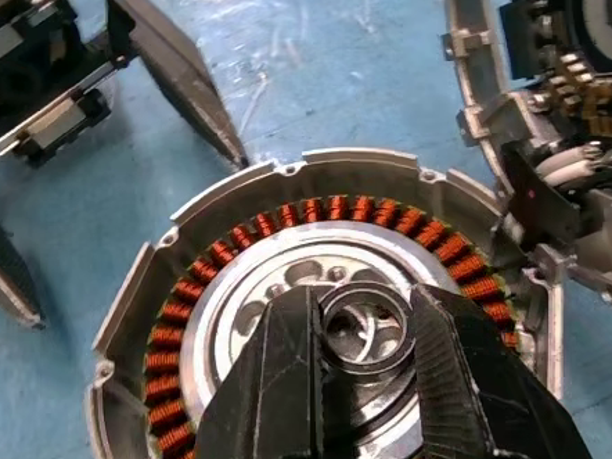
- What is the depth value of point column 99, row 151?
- 21 cm
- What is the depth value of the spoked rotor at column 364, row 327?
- 10 cm
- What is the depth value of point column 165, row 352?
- 12 cm
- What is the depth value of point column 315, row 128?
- 20 cm
